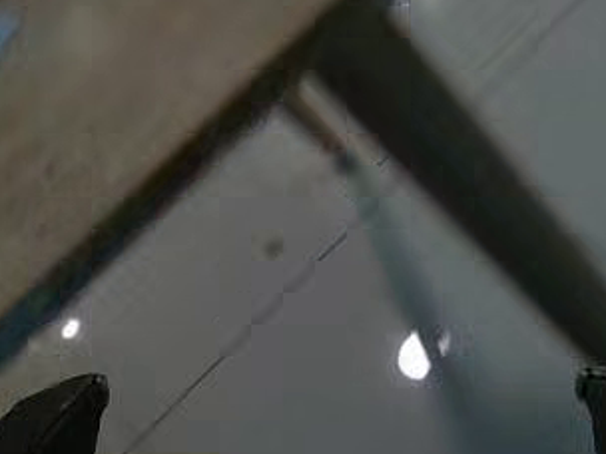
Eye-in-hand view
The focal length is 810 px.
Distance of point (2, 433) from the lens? 8.7 centimeters
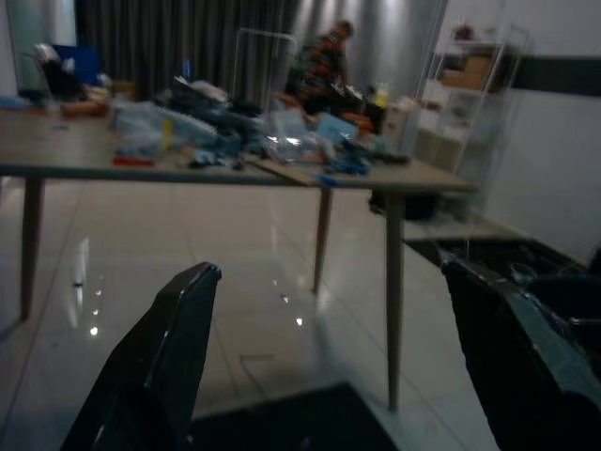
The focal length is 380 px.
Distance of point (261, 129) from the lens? 94.2 centimeters
